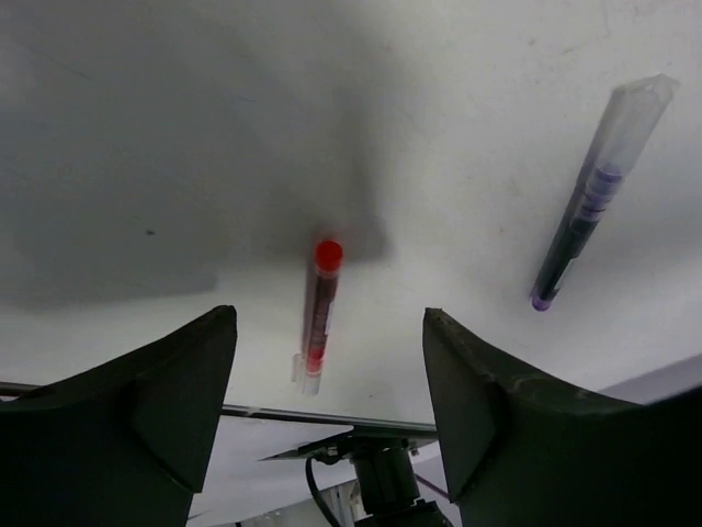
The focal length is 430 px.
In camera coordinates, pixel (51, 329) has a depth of 15.8 centimetres.
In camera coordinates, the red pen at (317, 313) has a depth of 18.5 centimetres.
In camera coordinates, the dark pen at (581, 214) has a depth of 16.6 centimetres.
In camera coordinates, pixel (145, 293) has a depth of 15.3 centimetres.
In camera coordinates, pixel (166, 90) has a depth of 9.2 centimetres.
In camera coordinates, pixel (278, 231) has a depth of 14.0 centimetres.
